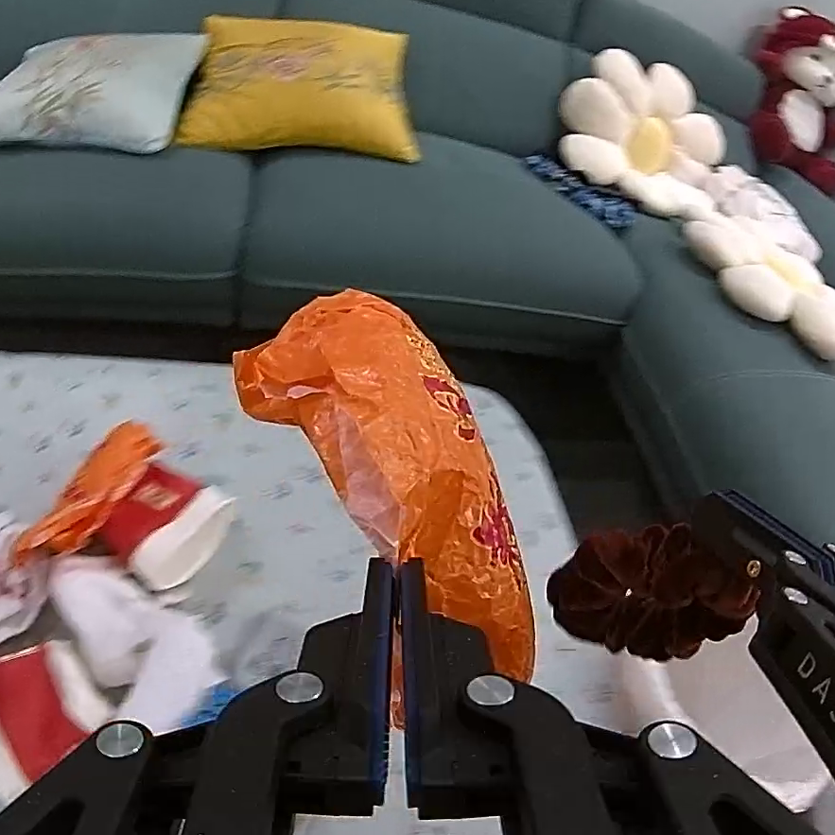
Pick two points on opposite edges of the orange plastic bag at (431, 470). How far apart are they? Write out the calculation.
Physical size ≈ 4.2 cm
Edges: (364, 533), (477, 428)
Apparent size = √((477 - 364)² + (533 - 428)²) = 154 px
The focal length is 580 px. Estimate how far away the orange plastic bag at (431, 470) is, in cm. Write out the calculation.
Depth = focal length × physical size / apparent size = 580 × 4.2 / 154 = 15.8 cm
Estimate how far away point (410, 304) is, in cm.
89.9
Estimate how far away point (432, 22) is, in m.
1.12
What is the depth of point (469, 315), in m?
0.94
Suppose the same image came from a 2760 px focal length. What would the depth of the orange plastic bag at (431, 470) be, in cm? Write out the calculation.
Depth = focal length × physical size / apparent size = 2760 × 4.2 / 154 = 75.3 cm
